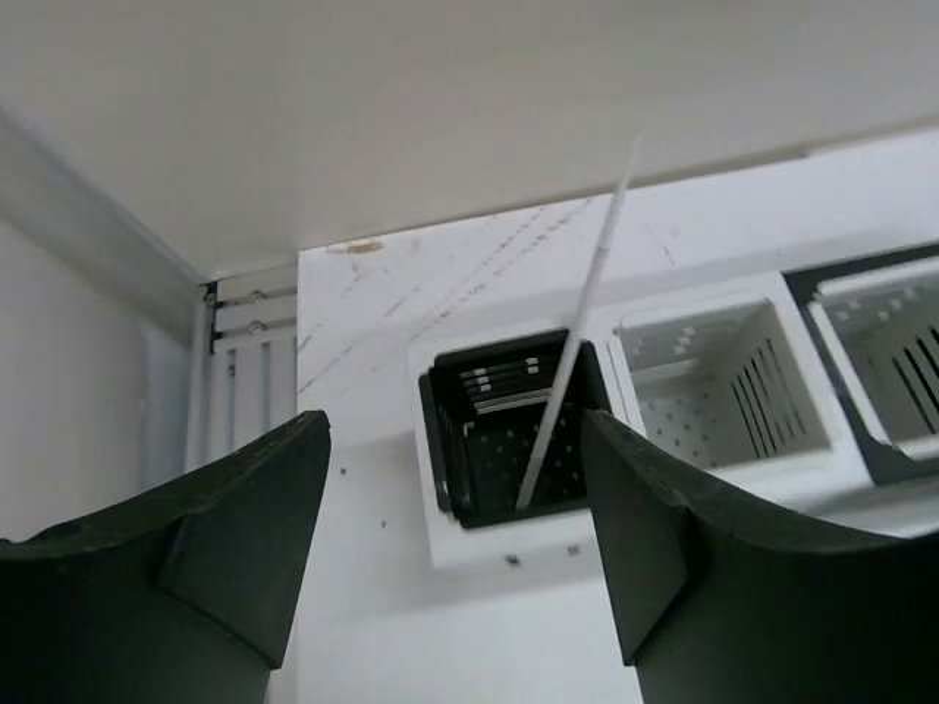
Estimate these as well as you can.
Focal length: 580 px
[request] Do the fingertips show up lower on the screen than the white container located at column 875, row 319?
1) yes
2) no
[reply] 1) yes
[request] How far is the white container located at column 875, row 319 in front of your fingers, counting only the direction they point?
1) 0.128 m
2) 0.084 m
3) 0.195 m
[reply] 1) 0.128 m
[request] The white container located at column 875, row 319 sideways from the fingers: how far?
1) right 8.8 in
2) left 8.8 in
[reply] 1) right 8.8 in
